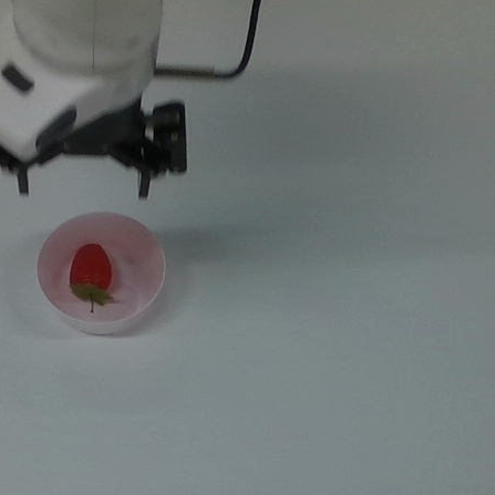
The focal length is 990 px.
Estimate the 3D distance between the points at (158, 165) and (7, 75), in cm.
18.9
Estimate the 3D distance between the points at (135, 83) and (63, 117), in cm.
5.1
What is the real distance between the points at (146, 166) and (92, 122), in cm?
10.9
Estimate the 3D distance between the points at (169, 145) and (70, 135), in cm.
8.8
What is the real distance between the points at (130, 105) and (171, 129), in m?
0.060
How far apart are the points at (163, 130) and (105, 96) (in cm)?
11.8
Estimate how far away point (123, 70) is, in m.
0.574
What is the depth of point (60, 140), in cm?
65.5
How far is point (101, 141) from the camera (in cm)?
65.3
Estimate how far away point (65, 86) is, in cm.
57.0
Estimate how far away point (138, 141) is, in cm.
72.5
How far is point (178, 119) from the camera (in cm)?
69.4
